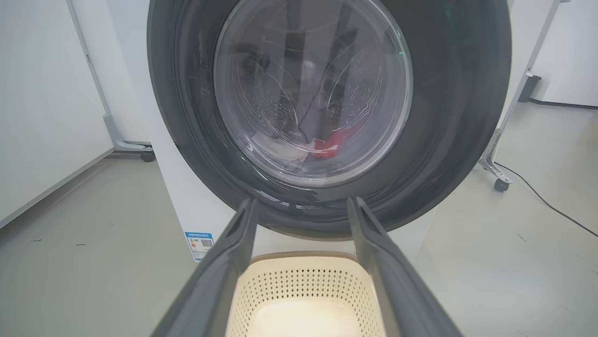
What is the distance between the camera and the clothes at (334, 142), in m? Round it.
Its depth is about 0.38 m.
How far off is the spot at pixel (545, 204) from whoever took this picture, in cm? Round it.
88 cm, roughly.
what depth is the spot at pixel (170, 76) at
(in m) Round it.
The depth is 0.30 m.
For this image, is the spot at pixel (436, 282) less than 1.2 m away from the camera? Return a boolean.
True
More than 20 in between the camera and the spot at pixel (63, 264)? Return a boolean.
True
